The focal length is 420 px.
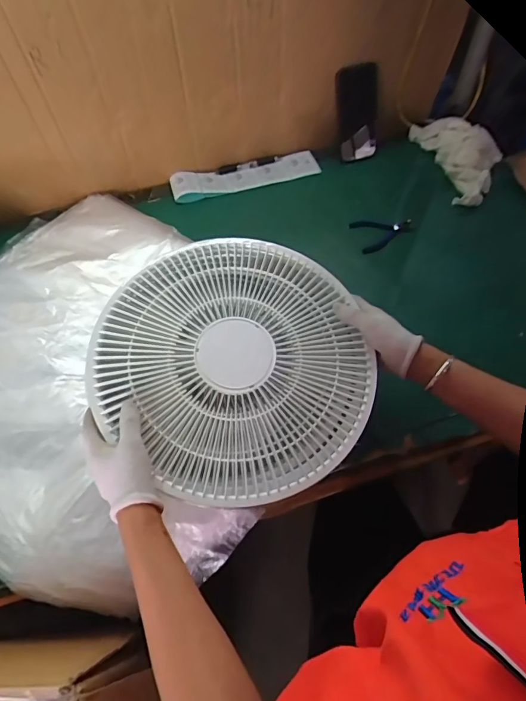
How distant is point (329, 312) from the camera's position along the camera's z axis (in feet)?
1.796

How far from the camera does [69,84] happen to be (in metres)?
0.716

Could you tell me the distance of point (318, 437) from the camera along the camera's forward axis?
1.623 feet

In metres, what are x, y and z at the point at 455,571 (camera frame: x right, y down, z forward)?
(0.128, 0.147, 0.278)

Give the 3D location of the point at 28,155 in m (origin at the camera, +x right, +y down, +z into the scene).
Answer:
(-0.445, -0.369, 0.792)

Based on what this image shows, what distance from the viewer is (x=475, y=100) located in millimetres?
824

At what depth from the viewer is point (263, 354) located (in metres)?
0.514

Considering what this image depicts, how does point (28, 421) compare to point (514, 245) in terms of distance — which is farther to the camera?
point (514, 245)

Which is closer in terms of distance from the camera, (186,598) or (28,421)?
(186,598)

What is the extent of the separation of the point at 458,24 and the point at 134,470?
0.917m

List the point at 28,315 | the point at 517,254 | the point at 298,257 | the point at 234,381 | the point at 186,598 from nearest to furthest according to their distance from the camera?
the point at 186,598, the point at 234,381, the point at 298,257, the point at 28,315, the point at 517,254

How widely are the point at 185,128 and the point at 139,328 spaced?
0.644 metres

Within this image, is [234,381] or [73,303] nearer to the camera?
[234,381]

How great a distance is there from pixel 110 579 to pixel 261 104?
923 millimetres

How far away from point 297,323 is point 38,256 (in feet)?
1.707

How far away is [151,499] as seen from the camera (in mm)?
411

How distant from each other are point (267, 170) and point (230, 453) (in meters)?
0.684

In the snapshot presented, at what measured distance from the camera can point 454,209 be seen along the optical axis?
793 millimetres

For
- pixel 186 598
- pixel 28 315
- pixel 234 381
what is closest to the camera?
pixel 186 598

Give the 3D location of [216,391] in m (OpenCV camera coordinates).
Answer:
(-0.056, 0.049, 0.497)

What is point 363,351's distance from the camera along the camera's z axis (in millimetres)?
528

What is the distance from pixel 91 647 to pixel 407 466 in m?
0.456

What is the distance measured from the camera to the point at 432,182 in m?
0.804
